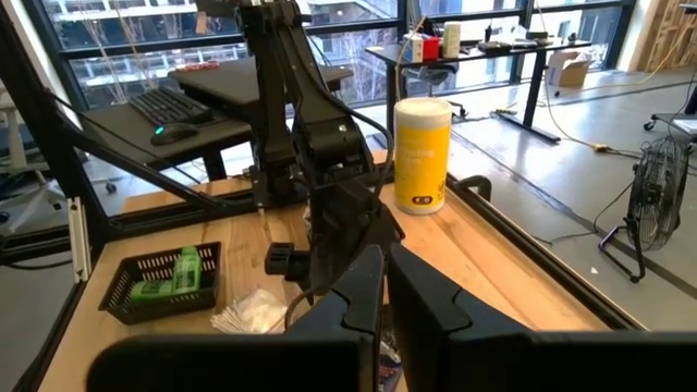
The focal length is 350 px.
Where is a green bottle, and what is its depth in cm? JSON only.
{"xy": [187, 265], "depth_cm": 54.2}
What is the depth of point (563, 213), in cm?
213.8
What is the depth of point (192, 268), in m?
0.541
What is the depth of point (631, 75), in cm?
462.7
